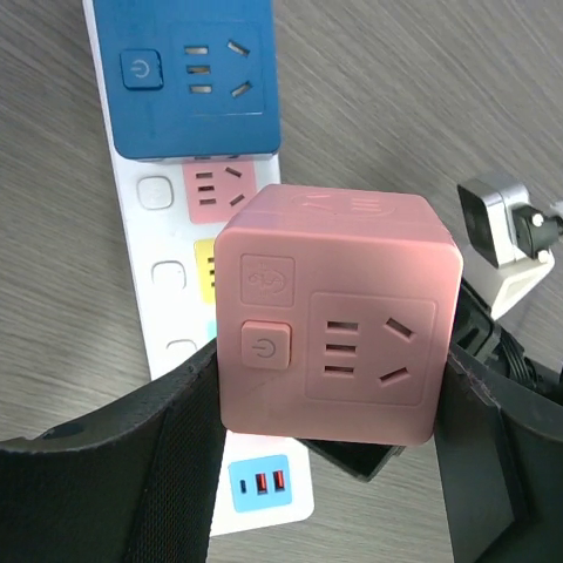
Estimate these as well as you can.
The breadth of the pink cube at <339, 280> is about 5.7 cm.
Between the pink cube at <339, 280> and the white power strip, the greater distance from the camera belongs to the white power strip.
